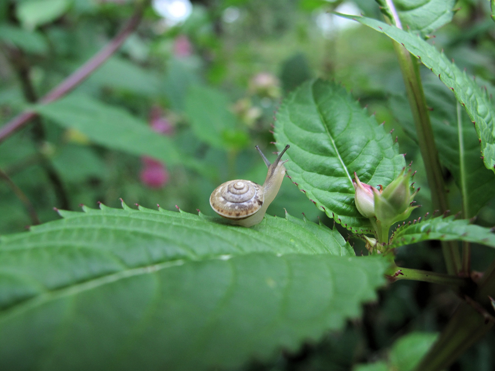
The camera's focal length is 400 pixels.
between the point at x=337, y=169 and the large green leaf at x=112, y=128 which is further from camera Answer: The large green leaf at x=112, y=128 is the more distant one.
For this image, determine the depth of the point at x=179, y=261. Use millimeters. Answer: Depth: 74 mm.
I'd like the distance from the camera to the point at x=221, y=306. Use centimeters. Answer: Approximately 6.6 cm.
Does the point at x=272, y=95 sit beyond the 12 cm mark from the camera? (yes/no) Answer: Yes
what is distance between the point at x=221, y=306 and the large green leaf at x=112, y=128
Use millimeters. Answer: Looks like 141 mm.
